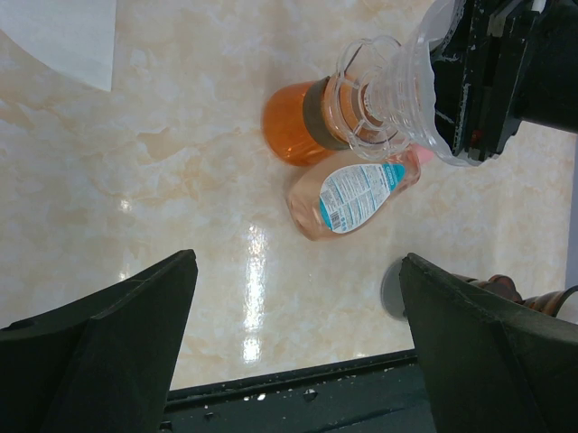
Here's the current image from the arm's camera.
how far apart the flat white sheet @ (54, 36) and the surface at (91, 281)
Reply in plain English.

The 3D distance between the flat white sheet @ (54, 36) and the surface at (91, 281) comes to 21.0 centimetres.

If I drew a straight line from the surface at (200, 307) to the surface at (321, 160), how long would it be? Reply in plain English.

The straight-line distance between the surface at (200, 307) and the surface at (321, 160) is 20.0 centimetres.

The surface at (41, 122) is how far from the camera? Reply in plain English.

The surface at (41, 122) lies at roughly 29.0 centimetres from the camera.

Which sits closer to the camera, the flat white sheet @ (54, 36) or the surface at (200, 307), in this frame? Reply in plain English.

Checking the flat white sheet @ (54, 36) against the surface at (200, 307), the one with less depth is the flat white sheet @ (54, 36).

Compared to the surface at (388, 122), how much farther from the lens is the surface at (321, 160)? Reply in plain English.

The extra depth of the surface at (321, 160) over the surface at (388, 122) is 12.2 centimetres.

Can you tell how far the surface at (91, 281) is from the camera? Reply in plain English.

The camera sees the surface at (91, 281) at a depth of 31.3 centimetres.

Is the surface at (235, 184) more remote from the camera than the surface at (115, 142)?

Yes

